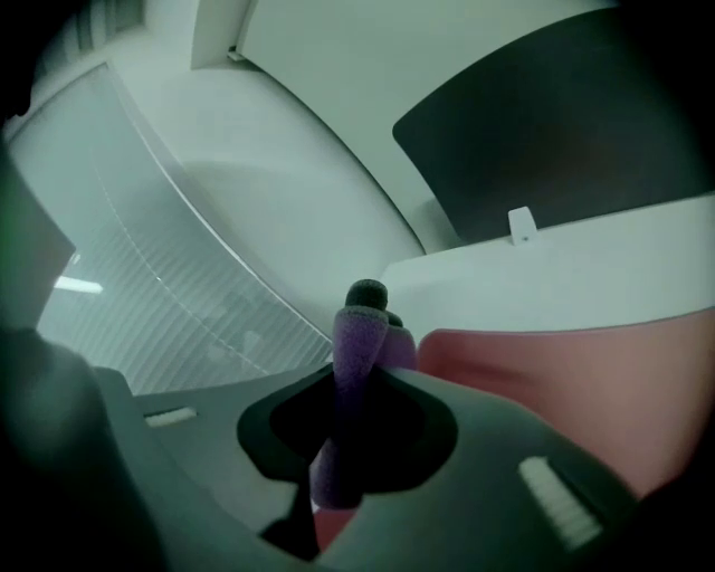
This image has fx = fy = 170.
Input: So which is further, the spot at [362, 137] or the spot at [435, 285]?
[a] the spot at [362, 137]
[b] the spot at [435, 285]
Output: a
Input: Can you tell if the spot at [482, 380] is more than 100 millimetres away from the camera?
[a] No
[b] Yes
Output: b
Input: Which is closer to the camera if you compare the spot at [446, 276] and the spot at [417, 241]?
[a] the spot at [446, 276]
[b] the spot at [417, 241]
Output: a
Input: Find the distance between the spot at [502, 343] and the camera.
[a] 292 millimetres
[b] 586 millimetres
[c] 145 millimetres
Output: c
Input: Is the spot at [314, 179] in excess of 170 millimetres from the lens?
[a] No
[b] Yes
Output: b
